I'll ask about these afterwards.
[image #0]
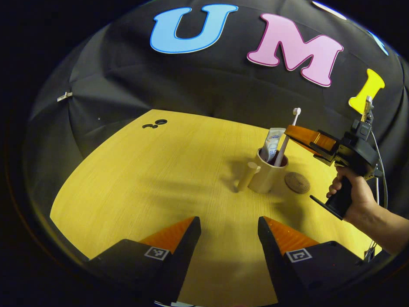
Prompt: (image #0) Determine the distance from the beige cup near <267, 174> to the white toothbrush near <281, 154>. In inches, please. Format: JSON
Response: {"value_in": 2.3}

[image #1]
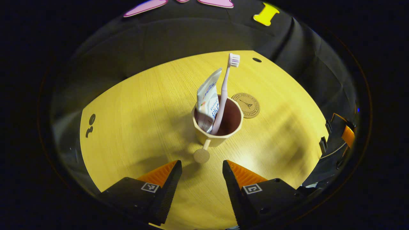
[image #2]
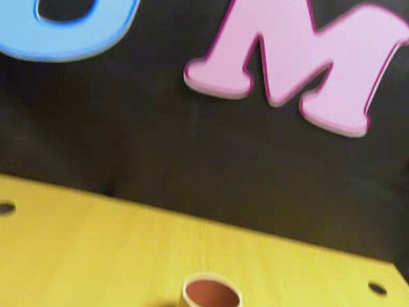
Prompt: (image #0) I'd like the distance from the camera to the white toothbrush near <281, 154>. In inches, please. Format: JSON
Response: {"value_in": 10.3}

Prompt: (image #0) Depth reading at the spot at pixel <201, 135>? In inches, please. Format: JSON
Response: {"value_in": 19.6}

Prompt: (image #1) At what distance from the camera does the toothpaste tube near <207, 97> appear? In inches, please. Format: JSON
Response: {"value_in": 4.3}

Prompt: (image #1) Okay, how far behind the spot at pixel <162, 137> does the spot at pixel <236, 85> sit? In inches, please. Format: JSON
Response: {"value_in": 3.7}

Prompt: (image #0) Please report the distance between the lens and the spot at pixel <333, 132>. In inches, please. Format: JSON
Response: {"value_in": 18.0}

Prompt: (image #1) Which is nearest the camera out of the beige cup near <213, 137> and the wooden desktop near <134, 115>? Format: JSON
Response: {"value": "beige cup"}

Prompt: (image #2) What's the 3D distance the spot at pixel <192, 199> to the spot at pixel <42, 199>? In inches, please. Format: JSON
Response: {"value_in": 12.8}

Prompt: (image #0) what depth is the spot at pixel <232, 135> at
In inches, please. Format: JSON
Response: {"value_in": 20.5}

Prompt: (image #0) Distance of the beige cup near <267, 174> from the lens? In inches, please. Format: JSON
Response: {"value_in": 10.4}

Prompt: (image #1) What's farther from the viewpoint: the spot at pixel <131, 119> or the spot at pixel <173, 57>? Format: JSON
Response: {"value": "spot at pixel <173, 57>"}

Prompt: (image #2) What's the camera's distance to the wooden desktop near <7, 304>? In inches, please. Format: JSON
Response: {"value_in": 13.7}

